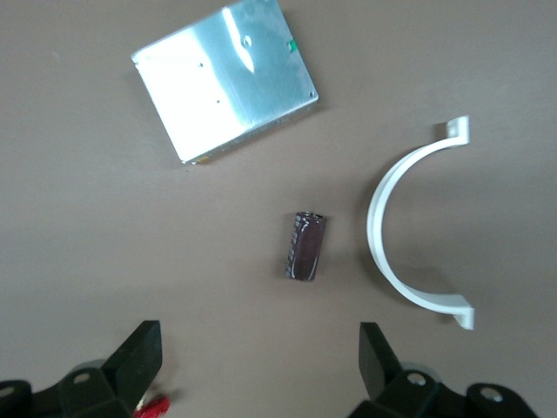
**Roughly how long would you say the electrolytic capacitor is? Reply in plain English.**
It's 0.064 m long.

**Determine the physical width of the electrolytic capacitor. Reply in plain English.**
Best guess: 0.029 m.

